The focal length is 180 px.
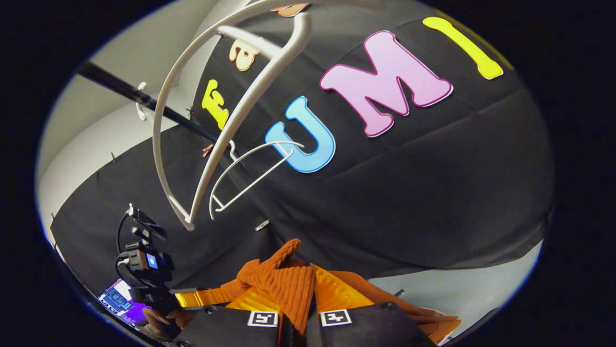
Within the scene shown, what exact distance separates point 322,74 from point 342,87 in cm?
9.2

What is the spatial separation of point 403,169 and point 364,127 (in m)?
0.199

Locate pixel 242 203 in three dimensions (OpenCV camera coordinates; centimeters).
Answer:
(-42.9, 21.7, 107.5)

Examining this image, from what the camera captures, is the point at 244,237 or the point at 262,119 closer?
the point at 262,119

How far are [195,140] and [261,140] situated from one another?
68.8 centimetres

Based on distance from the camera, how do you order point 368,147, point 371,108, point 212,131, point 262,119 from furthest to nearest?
point 212,131, point 262,119, point 368,147, point 371,108

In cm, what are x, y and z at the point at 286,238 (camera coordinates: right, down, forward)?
(-13.4, 46.9, 103.3)

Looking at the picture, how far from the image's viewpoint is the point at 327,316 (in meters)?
0.057

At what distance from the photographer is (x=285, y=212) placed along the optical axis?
0.994 metres

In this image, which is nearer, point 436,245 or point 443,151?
point 443,151

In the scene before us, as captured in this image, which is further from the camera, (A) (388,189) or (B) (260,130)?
(B) (260,130)

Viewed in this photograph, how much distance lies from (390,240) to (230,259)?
3.343 feet

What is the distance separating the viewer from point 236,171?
1.045m

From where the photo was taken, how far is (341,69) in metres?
0.451

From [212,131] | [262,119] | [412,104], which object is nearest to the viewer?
[412,104]

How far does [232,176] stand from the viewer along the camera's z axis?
107.3 centimetres

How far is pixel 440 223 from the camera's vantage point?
0.511 meters

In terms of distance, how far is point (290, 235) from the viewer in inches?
40.11

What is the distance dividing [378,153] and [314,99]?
0.301m

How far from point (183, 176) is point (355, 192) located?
1135 millimetres

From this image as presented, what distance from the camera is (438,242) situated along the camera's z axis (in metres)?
0.550

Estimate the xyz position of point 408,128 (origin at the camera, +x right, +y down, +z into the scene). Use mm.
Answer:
(296, -156, 437)

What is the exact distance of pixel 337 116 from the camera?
0.552m
